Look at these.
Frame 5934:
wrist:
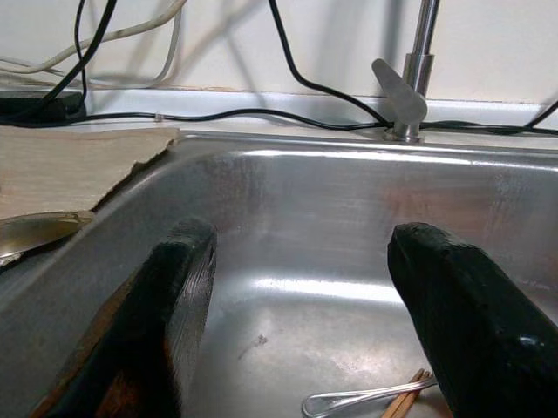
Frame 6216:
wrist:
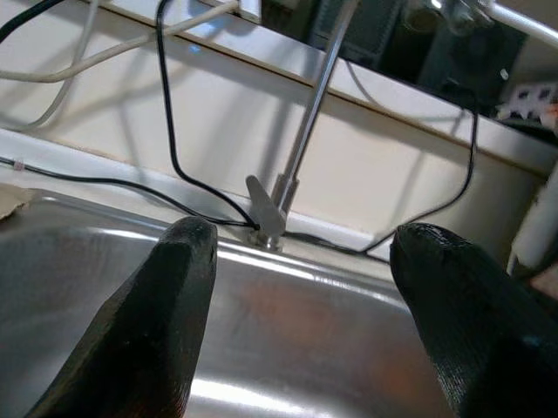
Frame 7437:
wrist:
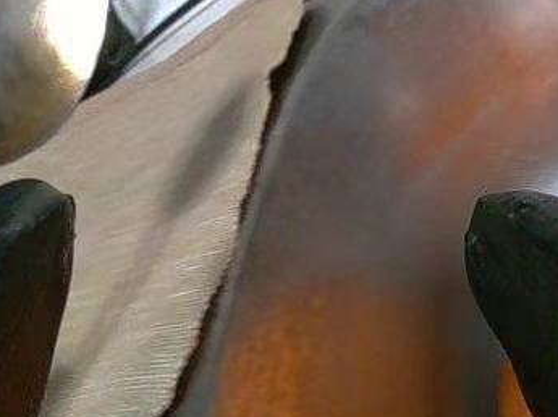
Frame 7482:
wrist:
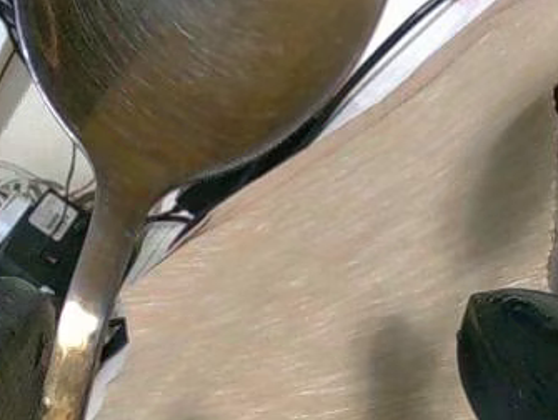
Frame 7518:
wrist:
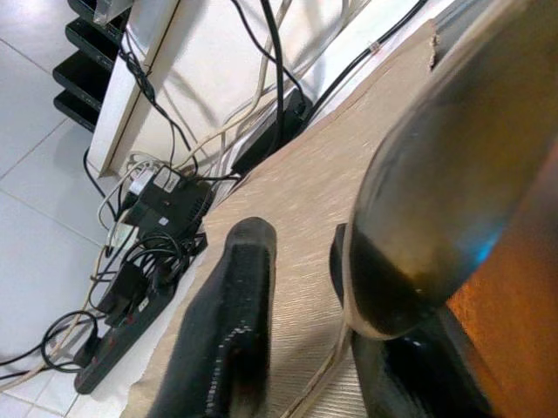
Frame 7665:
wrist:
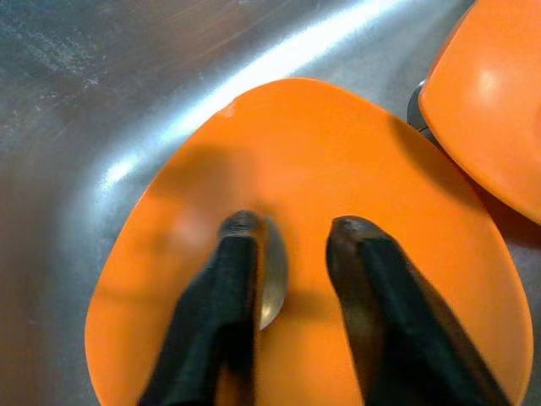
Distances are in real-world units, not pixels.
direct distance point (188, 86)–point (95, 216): 110 mm
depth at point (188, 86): 236 mm
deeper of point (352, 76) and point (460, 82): point (352, 76)
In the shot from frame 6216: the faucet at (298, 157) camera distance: 408 mm
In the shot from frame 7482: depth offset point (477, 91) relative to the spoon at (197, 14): 173 mm
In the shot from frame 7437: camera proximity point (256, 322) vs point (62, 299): point (62, 299)
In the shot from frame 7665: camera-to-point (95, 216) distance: 230 mm
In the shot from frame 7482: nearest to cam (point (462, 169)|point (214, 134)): point (214, 134)
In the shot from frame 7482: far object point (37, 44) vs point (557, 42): point (557, 42)
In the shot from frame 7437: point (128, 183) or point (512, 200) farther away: point (128, 183)
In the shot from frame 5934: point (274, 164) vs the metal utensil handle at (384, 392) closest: the metal utensil handle at (384, 392)
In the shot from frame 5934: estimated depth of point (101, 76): 456 mm
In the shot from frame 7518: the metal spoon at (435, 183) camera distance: 73 mm
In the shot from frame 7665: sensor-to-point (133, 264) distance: 213 mm
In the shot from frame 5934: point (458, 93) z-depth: 426 mm
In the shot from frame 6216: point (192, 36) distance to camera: 388 mm
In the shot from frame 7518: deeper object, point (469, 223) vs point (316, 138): point (316, 138)
